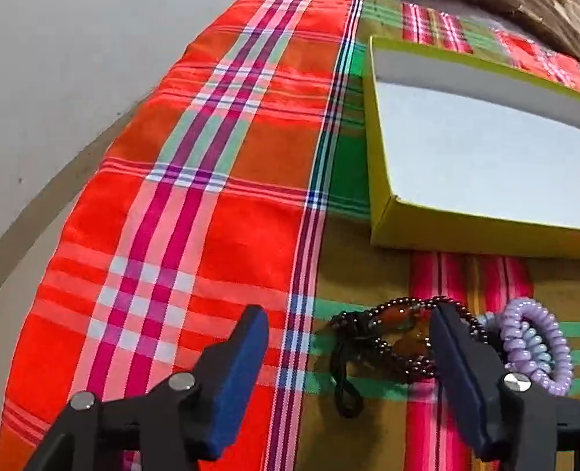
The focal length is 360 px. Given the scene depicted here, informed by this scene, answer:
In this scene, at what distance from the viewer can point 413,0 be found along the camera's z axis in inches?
15.71

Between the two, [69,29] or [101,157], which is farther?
[101,157]

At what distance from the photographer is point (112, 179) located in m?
0.175

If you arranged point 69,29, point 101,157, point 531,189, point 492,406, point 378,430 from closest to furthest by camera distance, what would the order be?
point 492,406 → point 378,430 → point 531,189 → point 69,29 → point 101,157

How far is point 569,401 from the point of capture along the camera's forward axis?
0.060 m

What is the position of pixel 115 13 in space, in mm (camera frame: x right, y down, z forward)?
(-417, -482, 617)

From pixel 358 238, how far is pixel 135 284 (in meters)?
0.105

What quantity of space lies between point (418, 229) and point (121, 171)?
15.4 centimetres

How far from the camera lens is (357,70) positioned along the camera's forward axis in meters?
0.238

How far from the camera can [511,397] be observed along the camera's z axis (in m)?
0.064

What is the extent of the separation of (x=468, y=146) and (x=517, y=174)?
0.124ft

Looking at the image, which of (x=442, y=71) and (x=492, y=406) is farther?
(x=442, y=71)

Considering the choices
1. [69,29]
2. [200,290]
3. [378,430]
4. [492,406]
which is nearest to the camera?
[492,406]

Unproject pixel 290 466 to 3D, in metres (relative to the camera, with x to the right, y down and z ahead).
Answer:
(-0.003, 0.086, 0.113)

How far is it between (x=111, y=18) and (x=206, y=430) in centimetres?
85.2

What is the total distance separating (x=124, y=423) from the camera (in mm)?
73

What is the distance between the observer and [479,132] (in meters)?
0.209

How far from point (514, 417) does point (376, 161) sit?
0.126 meters

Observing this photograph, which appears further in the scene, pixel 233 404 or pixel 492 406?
pixel 233 404

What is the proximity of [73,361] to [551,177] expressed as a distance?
292mm

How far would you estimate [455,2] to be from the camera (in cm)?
37.8

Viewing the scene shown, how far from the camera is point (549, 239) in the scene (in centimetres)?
13.9

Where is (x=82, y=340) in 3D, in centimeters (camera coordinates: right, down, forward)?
(-9.1, 4.5, 13.1)
